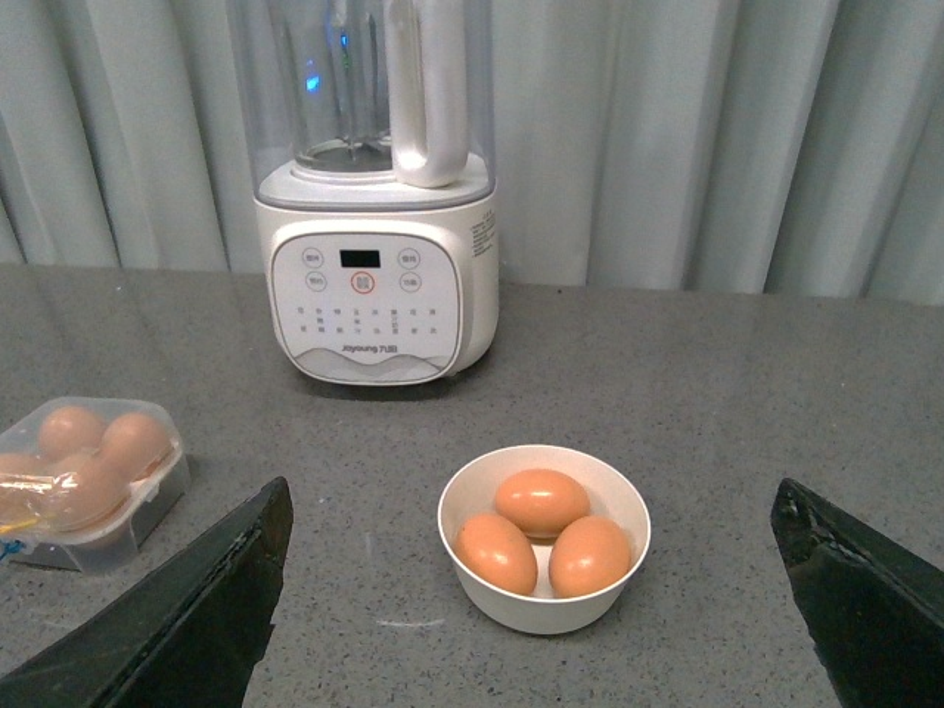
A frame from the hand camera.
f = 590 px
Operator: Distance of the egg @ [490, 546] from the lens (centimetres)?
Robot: about 31.5 centimetres
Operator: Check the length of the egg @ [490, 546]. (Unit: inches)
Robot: about 1.9 inches
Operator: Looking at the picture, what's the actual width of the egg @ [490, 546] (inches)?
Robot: about 1.3 inches
